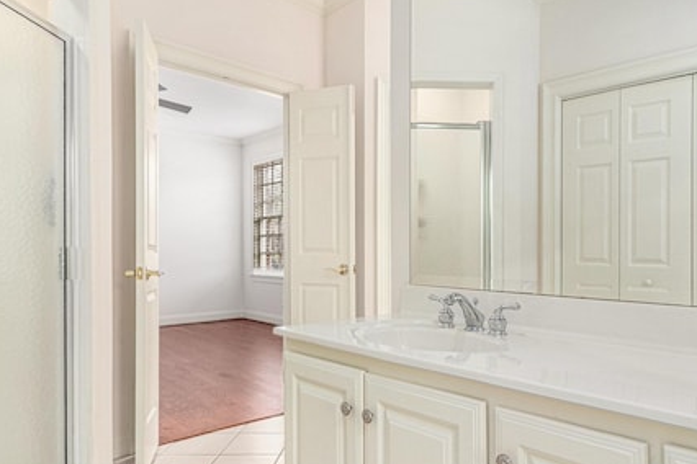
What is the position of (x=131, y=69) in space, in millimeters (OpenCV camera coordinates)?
(-1085, -819, 2694)

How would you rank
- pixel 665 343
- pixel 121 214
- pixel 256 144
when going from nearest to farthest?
pixel 665 343 < pixel 121 214 < pixel 256 144

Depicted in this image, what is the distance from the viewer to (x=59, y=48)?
219 centimetres

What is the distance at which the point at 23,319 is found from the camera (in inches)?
76.7

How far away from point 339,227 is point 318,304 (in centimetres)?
54

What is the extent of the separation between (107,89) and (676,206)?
229 centimetres

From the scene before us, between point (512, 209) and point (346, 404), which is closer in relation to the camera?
point (346, 404)

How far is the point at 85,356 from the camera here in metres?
2.12

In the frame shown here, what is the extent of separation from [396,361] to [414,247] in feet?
2.68

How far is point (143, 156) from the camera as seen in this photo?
247 cm

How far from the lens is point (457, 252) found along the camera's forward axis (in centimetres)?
174

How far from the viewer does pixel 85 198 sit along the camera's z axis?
2.18 m

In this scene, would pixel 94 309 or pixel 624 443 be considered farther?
pixel 94 309

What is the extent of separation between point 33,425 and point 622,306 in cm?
211

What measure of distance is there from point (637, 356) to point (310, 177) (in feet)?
8.53

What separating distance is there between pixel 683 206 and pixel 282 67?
2.84m

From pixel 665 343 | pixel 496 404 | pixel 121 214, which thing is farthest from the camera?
pixel 121 214

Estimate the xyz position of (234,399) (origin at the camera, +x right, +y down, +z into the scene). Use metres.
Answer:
(-0.81, 1.23, 3.62)

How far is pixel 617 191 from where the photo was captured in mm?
1282

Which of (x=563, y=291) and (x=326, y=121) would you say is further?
(x=326, y=121)

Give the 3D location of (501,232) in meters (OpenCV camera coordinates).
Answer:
(0.52, 0.00, 1.60)

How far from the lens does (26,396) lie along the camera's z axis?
6.35 feet

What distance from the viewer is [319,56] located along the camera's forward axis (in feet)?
12.1
